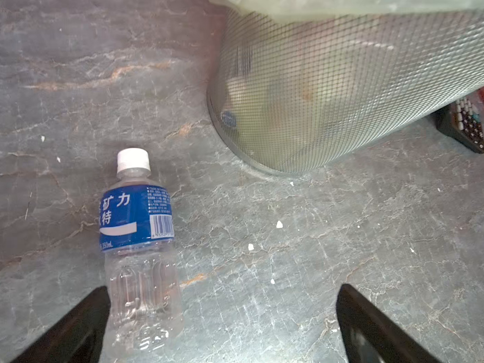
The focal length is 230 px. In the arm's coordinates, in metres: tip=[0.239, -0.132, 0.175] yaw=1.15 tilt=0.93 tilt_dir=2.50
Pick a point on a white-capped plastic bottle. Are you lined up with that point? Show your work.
White-capped plastic bottle: pixel (137, 233)
Where the gripper would land if lowered straight down: (178, 285)
Gap right in the picture: about -0.044 m
Gap up in the picture: about 0.039 m
Picture right, in the arm's axes = (cos(yaw), sin(yaw)) = (cos(1.15), sin(1.15)) = (0.408, 0.913)
Picture up, in the arm's axes = (-sin(yaw), cos(yaw)) = (-0.913, 0.408)
Move = gap right * picture right + gap up * picture up = -0.044 * (0.408, 0.913) + 0.039 * (-0.913, 0.408) = (-0.054, -0.024) m
New position = tip + move = (0.239, -0.132) + (-0.054, -0.024) = (0.185, -0.156) m
Distance to move = sqrt((-0.054)^2 + (-0.024)^2) = 0.059 m
Lined up (within 0.02 m)? 0.059 >= 0.02, so no
